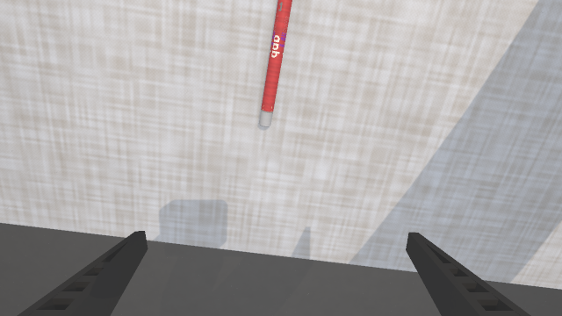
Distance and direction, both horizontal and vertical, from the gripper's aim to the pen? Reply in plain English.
Move 0.1 cm left and 5.6 cm up to align with the pen.
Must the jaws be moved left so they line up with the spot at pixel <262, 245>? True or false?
true
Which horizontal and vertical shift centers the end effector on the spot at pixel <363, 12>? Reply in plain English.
5.2 cm right and 8.4 cm up to line up with the spot at pixel <363, 12>.
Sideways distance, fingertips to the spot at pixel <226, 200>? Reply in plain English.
Something like 3.9 cm left.
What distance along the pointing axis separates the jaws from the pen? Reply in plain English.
Something like 10.3 cm.
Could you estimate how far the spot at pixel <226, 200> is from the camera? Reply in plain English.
Depth: 22.8 cm.
